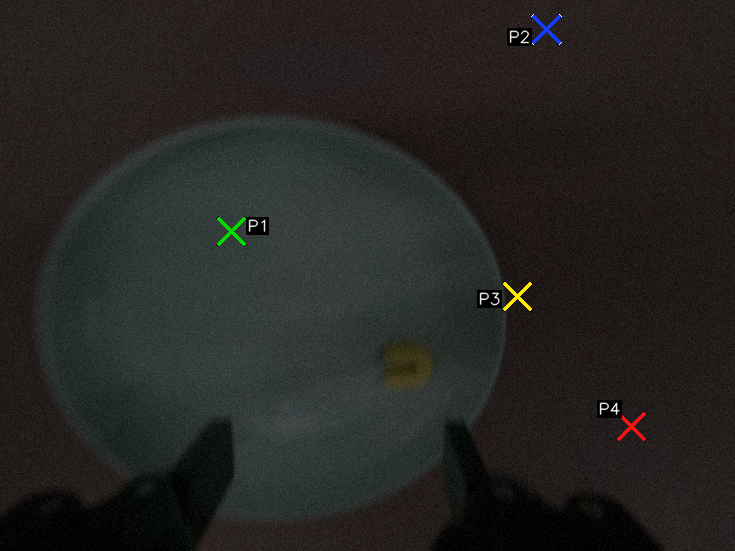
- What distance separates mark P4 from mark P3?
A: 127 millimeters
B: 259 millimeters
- A
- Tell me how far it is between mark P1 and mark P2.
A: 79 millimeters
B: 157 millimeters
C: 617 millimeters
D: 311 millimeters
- B
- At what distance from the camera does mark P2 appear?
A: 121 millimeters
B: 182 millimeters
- B
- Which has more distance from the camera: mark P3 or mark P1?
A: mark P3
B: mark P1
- A
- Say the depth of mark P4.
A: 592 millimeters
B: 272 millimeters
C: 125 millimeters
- B
